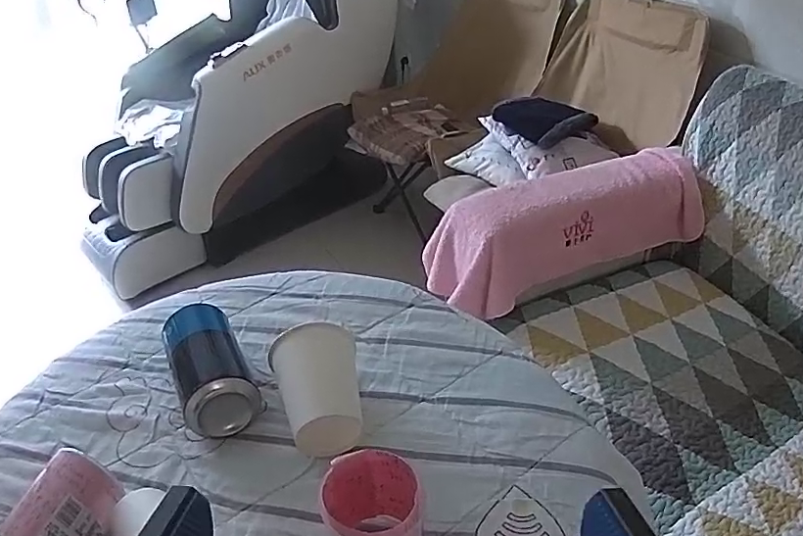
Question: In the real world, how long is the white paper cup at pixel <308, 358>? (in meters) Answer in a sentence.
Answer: I'd say 0.107 m.

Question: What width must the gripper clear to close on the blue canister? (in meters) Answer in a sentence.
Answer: It's about 0.061 m across.

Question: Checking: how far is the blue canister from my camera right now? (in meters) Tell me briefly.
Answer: Roughly 0.454 m.

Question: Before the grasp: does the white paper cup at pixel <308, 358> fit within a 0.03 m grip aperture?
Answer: nope

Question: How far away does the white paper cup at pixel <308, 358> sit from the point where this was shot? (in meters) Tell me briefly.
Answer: About 0.466 m.

